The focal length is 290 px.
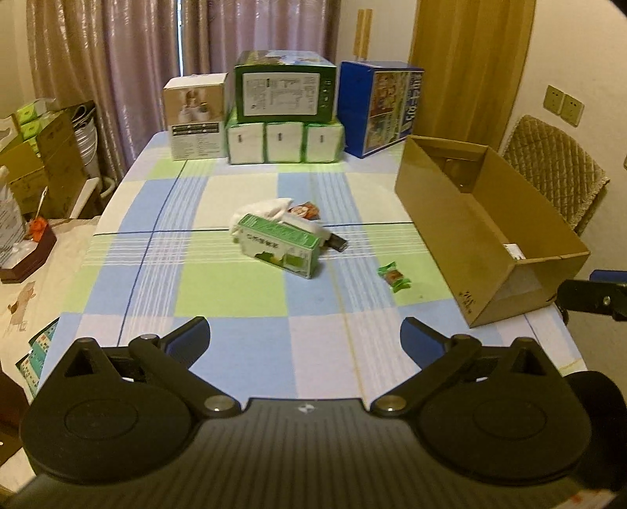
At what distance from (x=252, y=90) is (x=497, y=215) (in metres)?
0.565

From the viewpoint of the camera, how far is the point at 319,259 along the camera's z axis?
0.434 meters

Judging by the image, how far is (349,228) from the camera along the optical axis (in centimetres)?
48.9

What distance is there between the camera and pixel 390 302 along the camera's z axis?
0.381 metres

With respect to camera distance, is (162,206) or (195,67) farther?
(195,67)

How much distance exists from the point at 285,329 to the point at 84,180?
1.405 meters

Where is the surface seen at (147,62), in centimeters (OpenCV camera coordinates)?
(-83.8, -98.6, 114.8)

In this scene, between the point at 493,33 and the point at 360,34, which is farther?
the point at 360,34

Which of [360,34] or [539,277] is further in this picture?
[360,34]

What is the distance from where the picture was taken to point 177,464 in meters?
0.039

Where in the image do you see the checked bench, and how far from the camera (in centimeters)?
(235,297), 37.3 centimeters

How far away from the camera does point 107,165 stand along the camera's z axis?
142.7 cm

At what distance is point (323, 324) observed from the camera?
351 millimetres

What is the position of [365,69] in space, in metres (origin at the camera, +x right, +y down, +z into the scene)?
(0.127, -0.383, 0.535)

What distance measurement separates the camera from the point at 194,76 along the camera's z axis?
54.6 centimetres

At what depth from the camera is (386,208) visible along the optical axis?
1.765ft

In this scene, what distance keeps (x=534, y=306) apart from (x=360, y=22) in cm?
115.4

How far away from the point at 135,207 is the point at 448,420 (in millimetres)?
584
